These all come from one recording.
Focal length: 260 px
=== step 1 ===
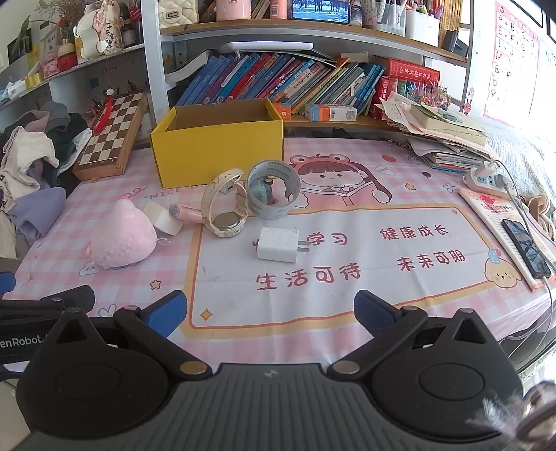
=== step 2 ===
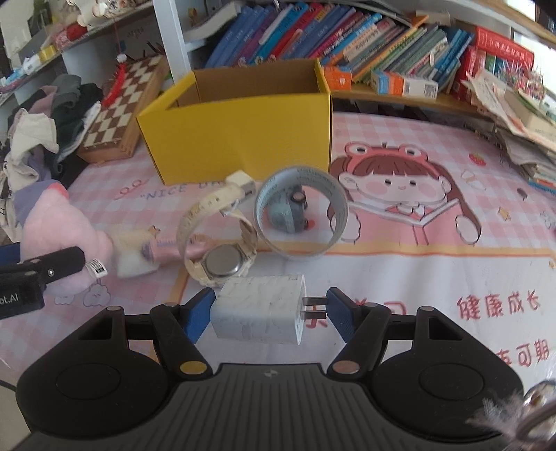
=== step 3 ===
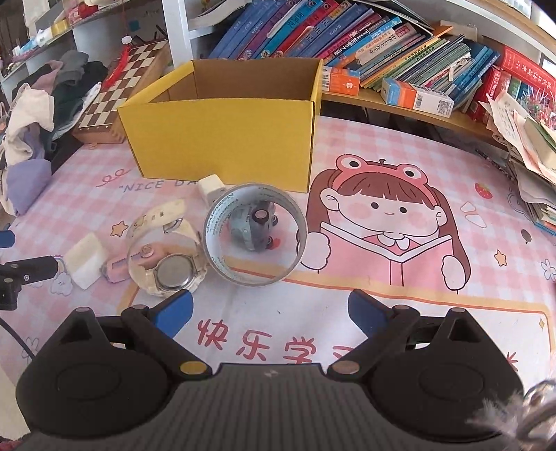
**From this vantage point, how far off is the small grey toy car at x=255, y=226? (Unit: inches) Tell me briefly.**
Looks like 8.9 inches.

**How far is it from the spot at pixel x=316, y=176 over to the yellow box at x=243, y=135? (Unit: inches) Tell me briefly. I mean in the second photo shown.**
Roughly 4.5 inches.

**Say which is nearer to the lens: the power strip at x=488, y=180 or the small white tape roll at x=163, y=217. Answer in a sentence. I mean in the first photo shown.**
The small white tape roll is closest.

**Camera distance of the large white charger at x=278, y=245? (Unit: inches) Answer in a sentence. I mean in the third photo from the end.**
That's 12.7 inches.

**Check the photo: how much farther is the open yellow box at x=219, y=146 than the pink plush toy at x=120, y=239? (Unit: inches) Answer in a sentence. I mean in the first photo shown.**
It's 5.9 inches deeper.

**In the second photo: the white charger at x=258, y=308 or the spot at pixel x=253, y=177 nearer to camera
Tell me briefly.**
The white charger at x=258, y=308, by the look of it.

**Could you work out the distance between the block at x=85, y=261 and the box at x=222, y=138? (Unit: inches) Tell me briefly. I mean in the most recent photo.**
Looks like 7.8 inches.

